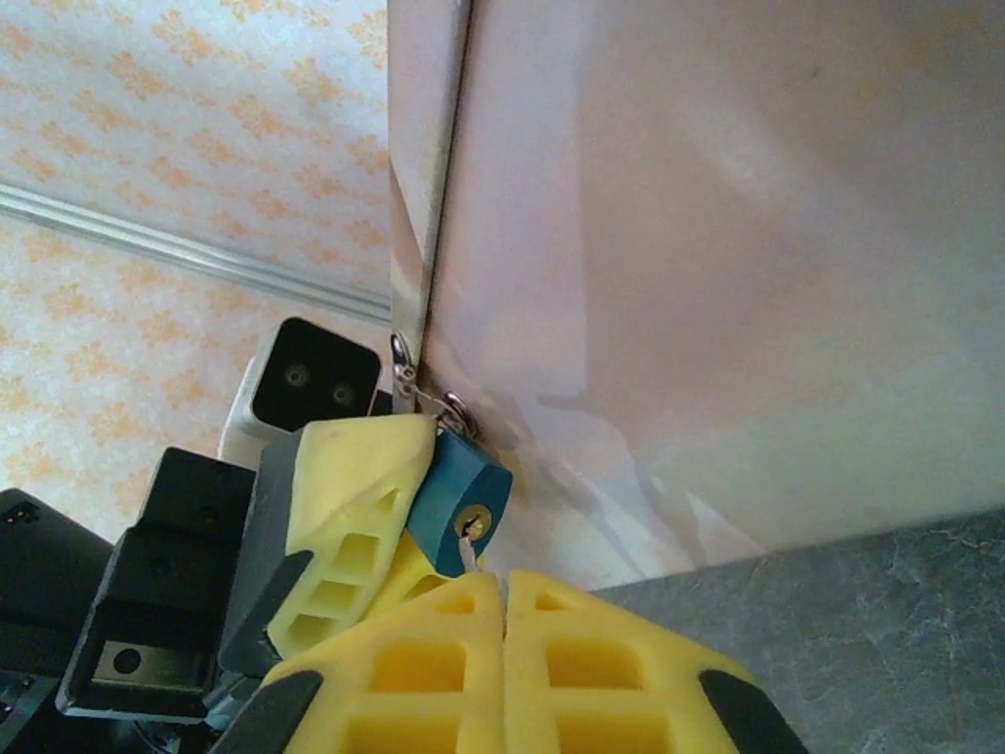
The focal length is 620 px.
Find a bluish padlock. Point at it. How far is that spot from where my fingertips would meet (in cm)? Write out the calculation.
Where the fingertips would meet: pixel (511, 602), depth ≈ 9.3 cm
Bluish padlock: pixel (462, 495), depth ≈ 12.3 cm
Ahead = object depth − fingertip depth = 12.3 − 9.3 = 3.0 cm
Right of the fingertips ≈ -1.0 cm
Down from the fingertips ≈ -1.0 cm
Straight-line distance = √(ahead² + right² + down²) = √(3.0² + (-1.0)² + (-1.0)²) = 3.3 cm
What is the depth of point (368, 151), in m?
0.652
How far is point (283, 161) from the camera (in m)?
0.689
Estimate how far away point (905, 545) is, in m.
0.209
